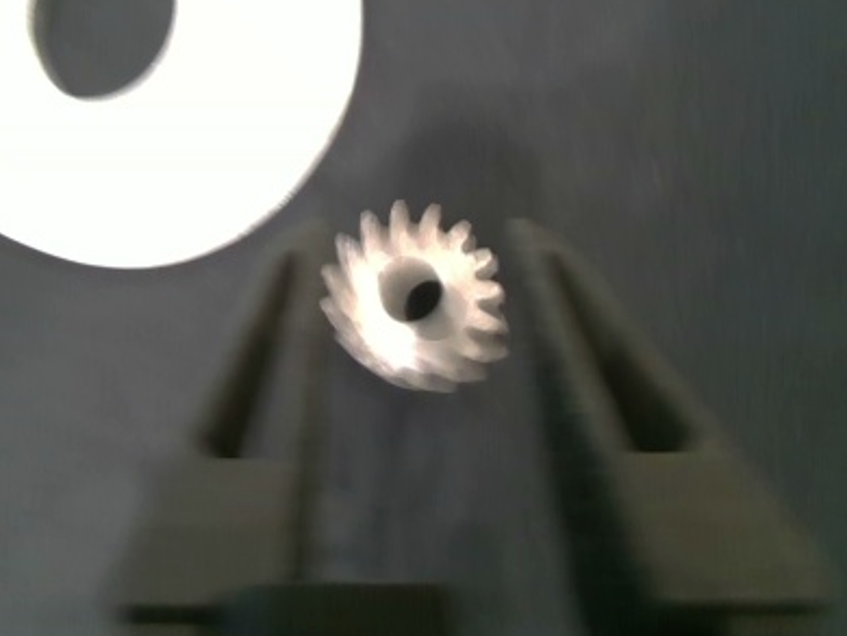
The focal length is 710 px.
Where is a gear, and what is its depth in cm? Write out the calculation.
Pixel: (420, 348)
Endpoints: (361, 231), (482, 376)
Size in pixels = √((482 − 361)² + (376 − 231)²) = 189 px
Real size ≈ 3.6 cm
Depth = focal length × real size / size in pixels = 710 × 3.6 / 189 = 13.5 cm
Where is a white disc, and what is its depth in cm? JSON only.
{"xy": [131, 176], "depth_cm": 19.6}
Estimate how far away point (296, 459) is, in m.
0.078
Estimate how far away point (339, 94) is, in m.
0.186
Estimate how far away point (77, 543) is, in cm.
22.3
